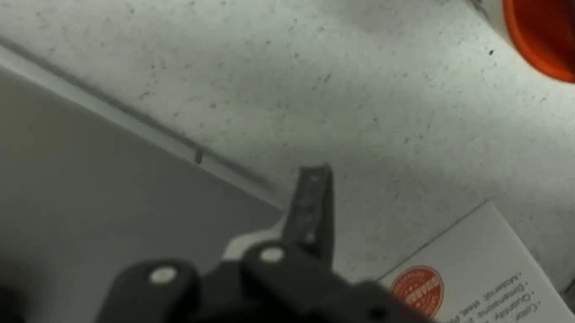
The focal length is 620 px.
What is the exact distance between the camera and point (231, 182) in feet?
0.935

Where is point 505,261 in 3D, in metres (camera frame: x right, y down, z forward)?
(0.116, 0.054, 0.325)

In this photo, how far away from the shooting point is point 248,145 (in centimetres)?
29.6

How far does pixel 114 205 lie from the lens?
0.282 meters

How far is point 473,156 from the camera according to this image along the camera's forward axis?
33.0 cm

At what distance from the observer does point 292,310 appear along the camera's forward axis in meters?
0.102

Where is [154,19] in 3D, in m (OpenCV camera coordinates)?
(-0.052, -0.056, 0.251)

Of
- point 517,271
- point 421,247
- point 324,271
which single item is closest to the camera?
point 324,271

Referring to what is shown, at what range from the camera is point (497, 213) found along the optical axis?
0.346m

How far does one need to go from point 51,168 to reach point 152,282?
170 millimetres

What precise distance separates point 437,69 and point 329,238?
0.542 ft

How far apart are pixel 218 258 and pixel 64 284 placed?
68 millimetres

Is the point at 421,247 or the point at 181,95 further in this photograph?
the point at 421,247

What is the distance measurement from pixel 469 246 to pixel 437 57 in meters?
0.117

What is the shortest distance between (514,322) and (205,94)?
18.5cm

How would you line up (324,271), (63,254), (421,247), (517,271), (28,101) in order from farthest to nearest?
(421,247), (517,271), (63,254), (28,101), (324,271)

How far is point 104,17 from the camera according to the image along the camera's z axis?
0.810ft

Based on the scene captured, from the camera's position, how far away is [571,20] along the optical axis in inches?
7.53

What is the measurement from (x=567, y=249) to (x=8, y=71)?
13.37 inches

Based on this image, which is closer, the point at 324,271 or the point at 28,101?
the point at 324,271

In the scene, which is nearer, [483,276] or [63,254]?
[63,254]

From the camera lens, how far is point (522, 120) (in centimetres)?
32.2

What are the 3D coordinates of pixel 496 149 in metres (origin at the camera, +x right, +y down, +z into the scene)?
(0.115, -0.006, 0.330)
